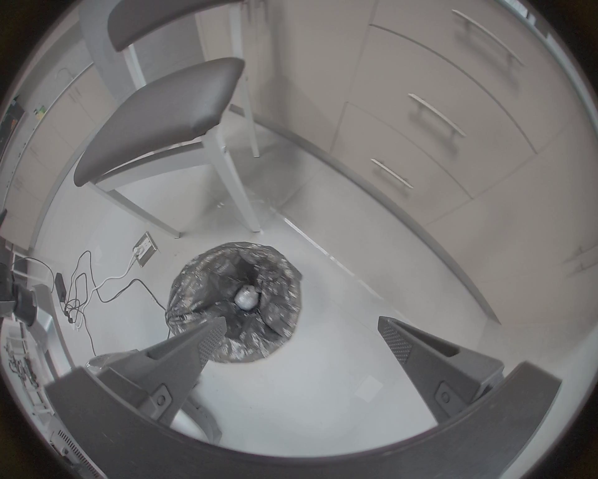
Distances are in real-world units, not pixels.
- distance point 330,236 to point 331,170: 32 cm
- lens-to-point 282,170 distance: 67 cm
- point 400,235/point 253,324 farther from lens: Point 400,235
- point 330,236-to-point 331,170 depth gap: 10 cm
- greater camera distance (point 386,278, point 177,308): Point 386,278
